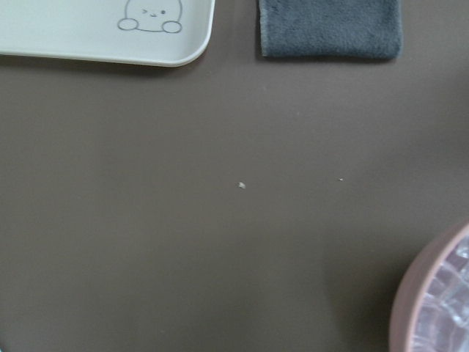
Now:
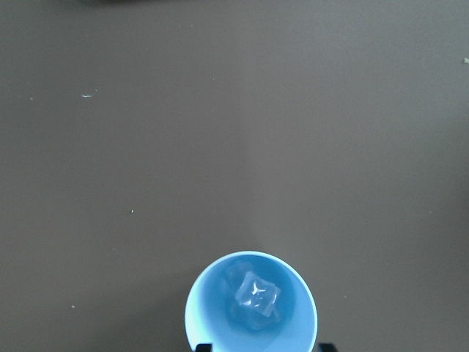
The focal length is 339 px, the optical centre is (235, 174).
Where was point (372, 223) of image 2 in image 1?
[109, 329]
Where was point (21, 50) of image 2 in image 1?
out of view
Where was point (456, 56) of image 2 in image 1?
[233, 178]
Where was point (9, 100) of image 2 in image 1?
out of view
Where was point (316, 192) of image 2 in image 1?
[65, 287]
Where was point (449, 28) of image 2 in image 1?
[234, 148]
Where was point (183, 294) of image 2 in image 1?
out of view
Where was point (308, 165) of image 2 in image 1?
[65, 258]
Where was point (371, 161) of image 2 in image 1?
[124, 267]
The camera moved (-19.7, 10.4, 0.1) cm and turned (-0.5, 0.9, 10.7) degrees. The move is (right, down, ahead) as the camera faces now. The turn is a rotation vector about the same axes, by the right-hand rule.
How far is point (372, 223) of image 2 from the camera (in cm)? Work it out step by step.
Match in image 1: (109, 329)
Lens distortion: small
With the camera's turn undone = (109, 329) rotated by (0.5, -0.9, -10.7) degrees = (134, 347)
Disparity in x = 134 - 372 = -238 px
Pixels from centre = 134 - 235 = -101 px
Depth = (focal length × move right - pixels from centre × move ahead) / disparity = (339 × (-19.7) - (-101) × 0.1) / (-238) = (-6678.3 - (-10.1)) / (-238) = -6668.2 / (-238) = 28.0 cm
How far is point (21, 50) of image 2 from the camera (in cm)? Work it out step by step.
Match in image 1: out of view, so can't triangulate
Depth by eye ≈ 31.5 cm
